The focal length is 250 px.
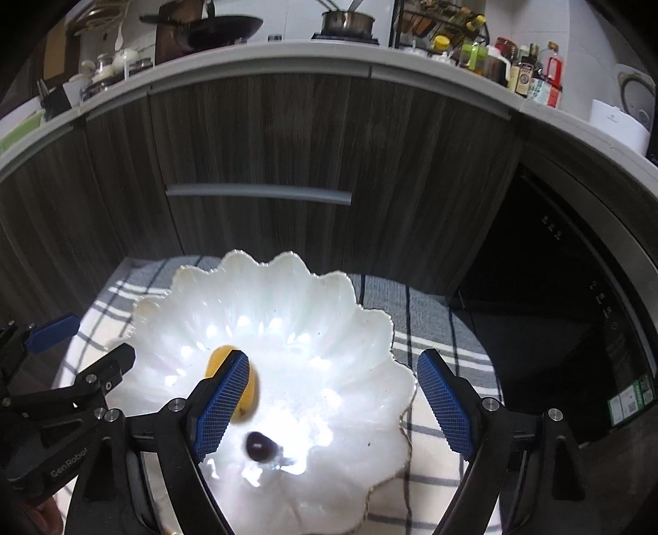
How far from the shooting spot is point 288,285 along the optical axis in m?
0.274

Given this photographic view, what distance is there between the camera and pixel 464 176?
57.3 cm

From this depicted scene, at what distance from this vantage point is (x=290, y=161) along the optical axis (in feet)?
1.977

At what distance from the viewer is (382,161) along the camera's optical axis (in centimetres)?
58.2

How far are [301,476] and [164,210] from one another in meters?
0.880

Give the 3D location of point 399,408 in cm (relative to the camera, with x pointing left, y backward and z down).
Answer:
(-5.4, -17.8, 10.1)

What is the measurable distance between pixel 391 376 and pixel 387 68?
1.961 feet

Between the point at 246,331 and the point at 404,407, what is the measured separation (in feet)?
0.608

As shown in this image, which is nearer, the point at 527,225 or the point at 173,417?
the point at 173,417

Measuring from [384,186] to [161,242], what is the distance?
832mm

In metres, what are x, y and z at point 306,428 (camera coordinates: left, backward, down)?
(0.023, -0.209, 0.138)

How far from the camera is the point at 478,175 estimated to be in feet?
1.846

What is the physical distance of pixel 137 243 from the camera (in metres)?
0.835

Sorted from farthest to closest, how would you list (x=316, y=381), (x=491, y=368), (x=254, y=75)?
(x=254, y=75) > (x=491, y=368) > (x=316, y=381)

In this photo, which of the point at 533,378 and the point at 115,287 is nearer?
the point at 115,287

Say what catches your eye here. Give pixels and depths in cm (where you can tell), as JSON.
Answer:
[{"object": "dark round fruit", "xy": [258, 445], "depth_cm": 18.6}, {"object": "yellow fruit", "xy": [247, 395]}, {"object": "white scalloped bowl", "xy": [329, 313], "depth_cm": 26.3}]

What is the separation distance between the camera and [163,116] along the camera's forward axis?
1.597 feet

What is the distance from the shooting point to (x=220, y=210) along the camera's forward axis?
2.337 feet
